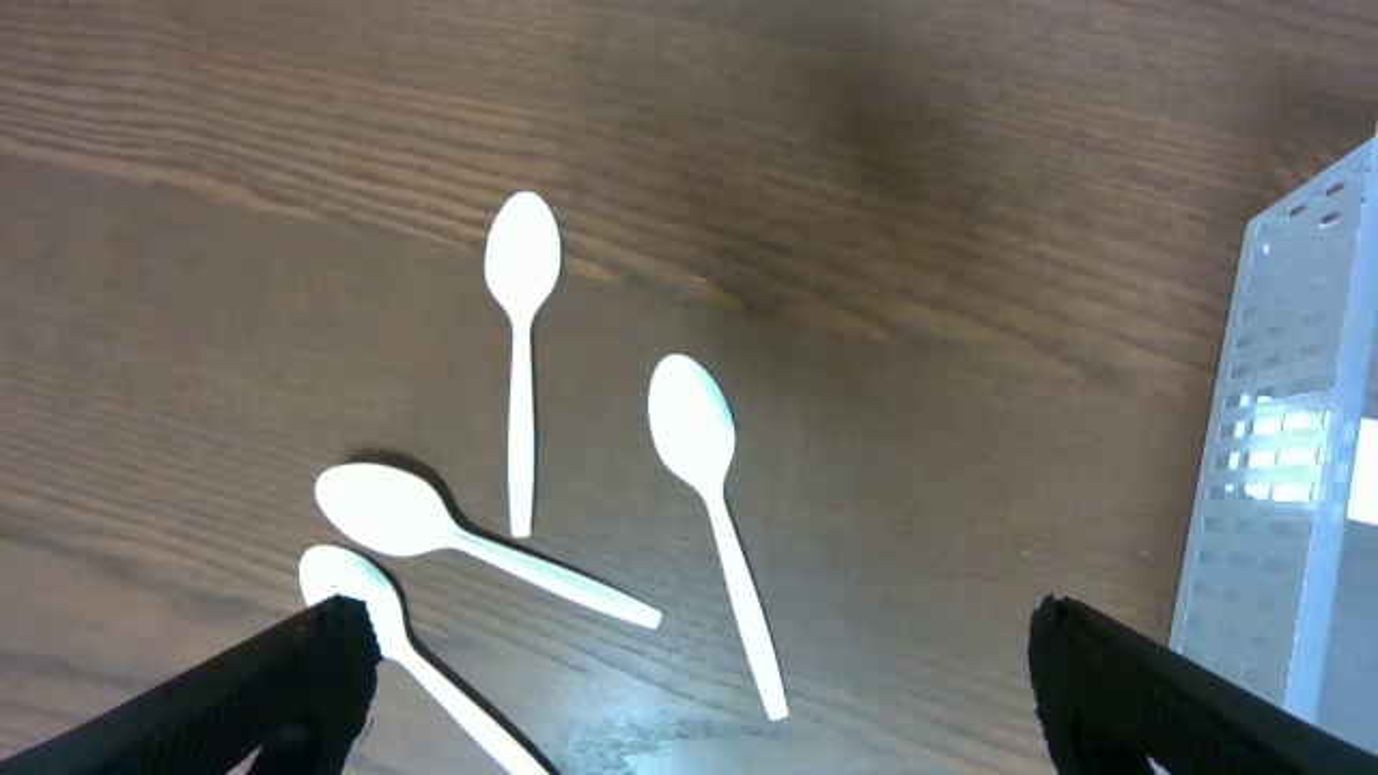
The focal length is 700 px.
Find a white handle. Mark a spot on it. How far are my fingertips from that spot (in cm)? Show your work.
Where the fingertips would meet: pixel (687, 636), depth ≈ 9.5 cm
White handle: pixel (743, 595), depth ≈ 31.5 cm
Ahead = object depth - fingertip depth = 31.5 - 9.5 = 22.0 cm
Right of the fingertips ≈ 2.3 cm
Down from the fingertips ≈ 5.9 cm
Distance = sqrt(ahead^2 + right^2 + down^2) = sqrt(22.0^2 + 2.3^2 + 5.9^2) = 22.9 cm
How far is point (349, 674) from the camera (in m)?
0.090
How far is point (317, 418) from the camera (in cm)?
34.1
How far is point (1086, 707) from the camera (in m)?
0.082
